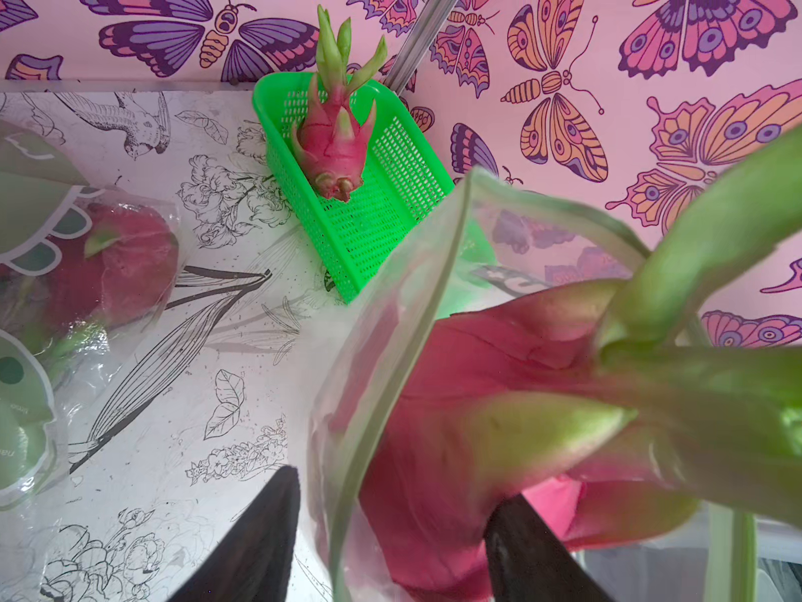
Should the jaws be shifted right to match up with the redder dragon fruit?
No.
How far away from the viewer does the redder dragon fruit sit? Give it in mm.
449
What vertical correction in the tool frame aligns the tool tip with the redder dragon fruit? Give it in mm. Use signs: + is up.
+56
